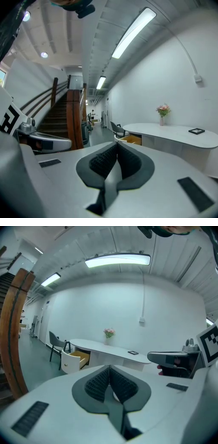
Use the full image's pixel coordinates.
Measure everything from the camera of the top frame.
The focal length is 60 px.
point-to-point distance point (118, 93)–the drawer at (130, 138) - 1.8 m
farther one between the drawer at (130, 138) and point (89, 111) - point (89, 111)
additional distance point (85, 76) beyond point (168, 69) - 1.6 m
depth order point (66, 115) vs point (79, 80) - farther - point (79, 80)
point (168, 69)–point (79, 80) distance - 5.7 m
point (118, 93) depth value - 2.4 m
